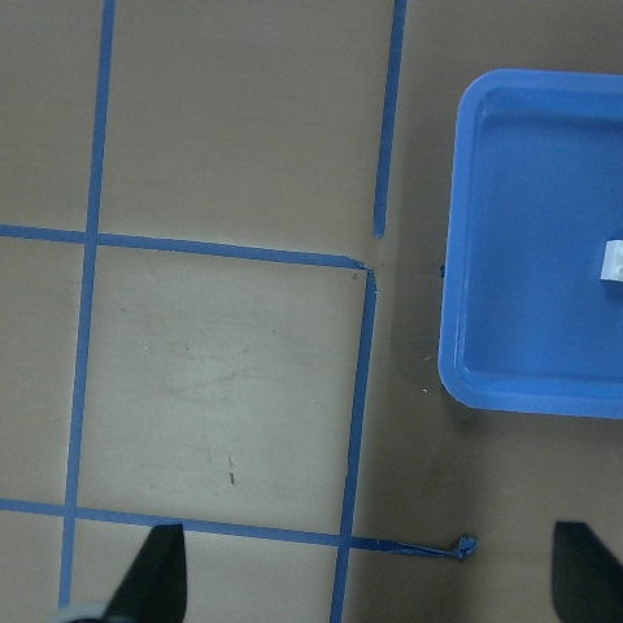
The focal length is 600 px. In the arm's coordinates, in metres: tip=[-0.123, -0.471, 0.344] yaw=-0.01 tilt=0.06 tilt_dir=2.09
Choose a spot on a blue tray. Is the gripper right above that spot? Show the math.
Blue tray: at (574, 162)
Going straight down, the gripper lands at: (353, 359)
Offset right in the image ≈ 0.182 m
Offset up in the image ≈ 0.161 m
Image right, in the arm's axes = (cos(yaw), sin(yaw)) = (cos(-0.01), sin(-0.01)) = (1.000, -0.010)
Image up, in the arm's axes = (-sin(yaw), cos(yaw)) = (0.010, 1.000)
Move = offset right * image right + offset up * image up = 0.182 * (1.000, -0.010) + 0.161 * (0.010, 1.000) = (0.184, 0.159) m
New position = tip + move = (-0.123, -0.471) + (0.184, 0.159) = (0.061, -0.312) m
Length of the move = sqrt(0.184^2 + 0.159^2) = 0.243 m
Lined up (within 0.02 m)? 0.243 >= 0.02, so no
